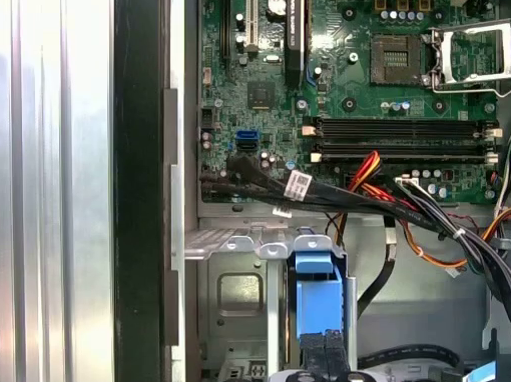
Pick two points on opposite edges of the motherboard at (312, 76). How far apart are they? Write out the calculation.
True size ~ 22.2 cm
Opposite edges: (200, 76), (479, 76)
Size in pixels = 479 - 200 = 279 px
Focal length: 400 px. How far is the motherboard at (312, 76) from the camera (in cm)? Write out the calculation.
Distance from the camera = focal length * true size / size in pixels = 400 * 22.2 / 279 = 31.8 cm
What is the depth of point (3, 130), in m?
0.322
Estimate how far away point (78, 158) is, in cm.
32.6
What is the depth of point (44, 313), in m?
0.327
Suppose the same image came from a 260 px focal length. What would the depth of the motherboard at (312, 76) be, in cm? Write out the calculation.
Distance from the camera = focal length * true size / size in pixels = 260 * 22.2 / 279 = 20.7 cm
